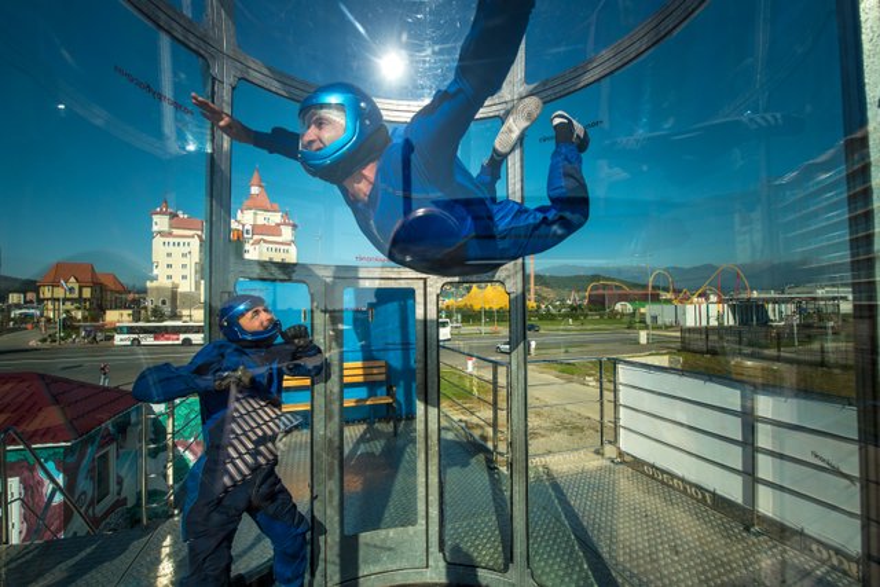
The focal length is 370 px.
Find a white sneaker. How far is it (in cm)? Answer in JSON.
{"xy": [516, 124], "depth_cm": 133.6}
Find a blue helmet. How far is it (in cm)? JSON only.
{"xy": [354, 135], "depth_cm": 106.0}
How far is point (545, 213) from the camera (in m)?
1.095
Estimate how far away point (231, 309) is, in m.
1.208
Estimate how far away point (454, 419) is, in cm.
186.3
